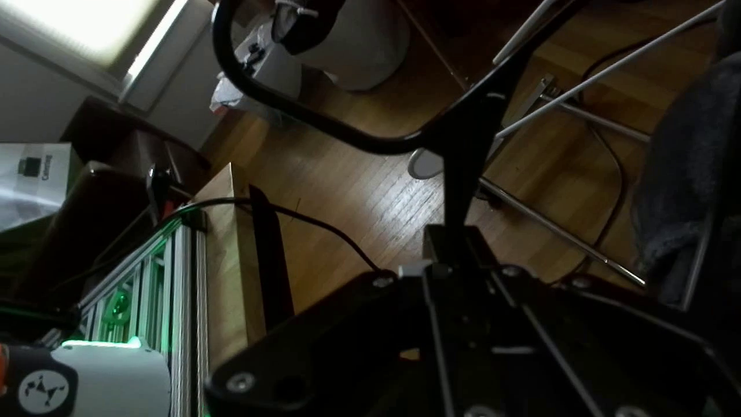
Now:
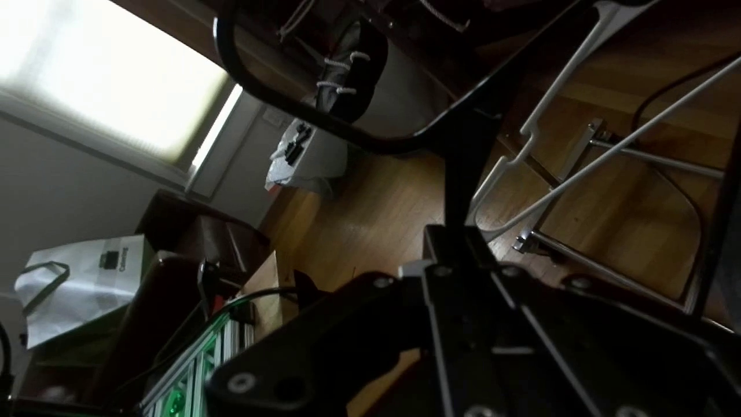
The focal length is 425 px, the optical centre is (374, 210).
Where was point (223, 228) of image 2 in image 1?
[161, 146]
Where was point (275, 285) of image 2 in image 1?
[230, 195]
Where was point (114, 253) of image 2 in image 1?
[36, 160]
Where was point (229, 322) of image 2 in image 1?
[181, 227]
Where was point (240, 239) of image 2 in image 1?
[179, 159]
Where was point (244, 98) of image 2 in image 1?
[193, 3]
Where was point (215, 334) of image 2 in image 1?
[165, 238]
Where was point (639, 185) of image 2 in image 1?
[577, 142]
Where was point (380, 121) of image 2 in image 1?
[339, 50]
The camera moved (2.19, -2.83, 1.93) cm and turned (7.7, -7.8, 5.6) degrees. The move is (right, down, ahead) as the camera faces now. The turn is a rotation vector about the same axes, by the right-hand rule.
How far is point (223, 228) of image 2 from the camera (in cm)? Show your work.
Match in image 1: (161, 146)
Lens distortion: small
With the camera's turn undone = (161, 146) rotated by (-7.7, 7.8, -5.6) degrees = (228, 222)
Parallax in y = 222 - 228 = -6 px, too small to triangulate
Depth by eye: about 221.4 cm
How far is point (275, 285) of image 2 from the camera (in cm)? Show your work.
Match in image 1: (230, 195)
Lens distortion: small
With the camera's turn undone = (230, 195) rotated by (-7.7, 7.8, -5.6) degrees = (293, 263)
Parallax in y = 263 - 285 = -22 px
Pixels from centre = 263 - 210 = 53 px
Depth = (focal length * move down - pixels from centre * move ahead) / parallax = (425 * (-2.83) - 53 * 1.93) / (-22) = (-1202.75 - 102.29) / (-22) = -1305.04 / (-22) = 59.3 cm
